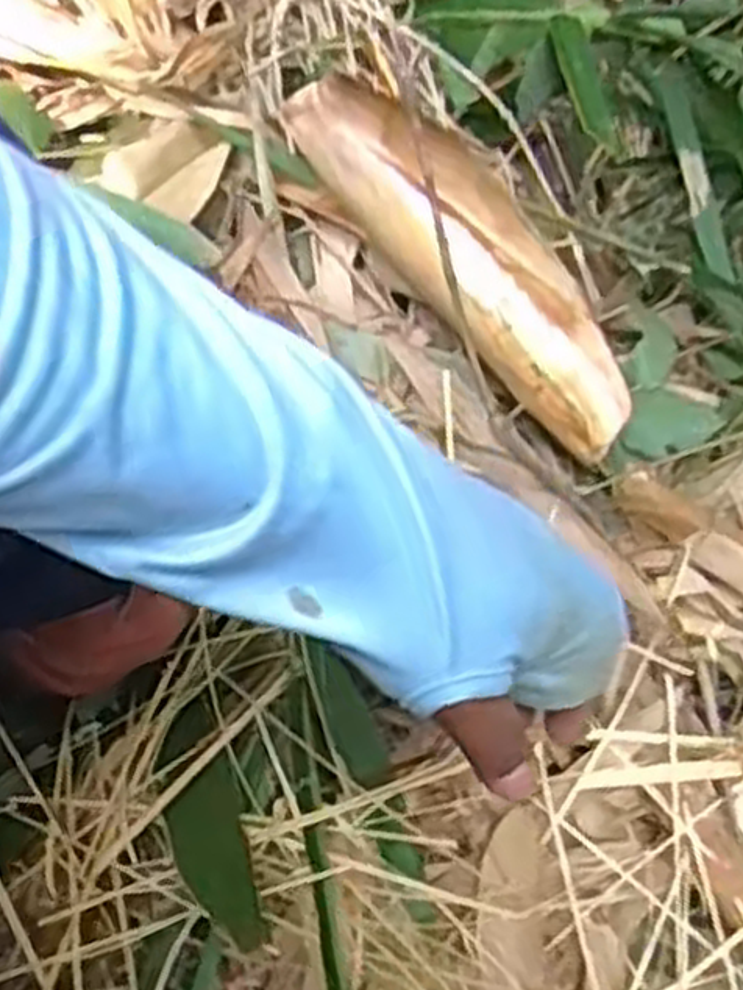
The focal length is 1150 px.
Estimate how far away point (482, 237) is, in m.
0.85
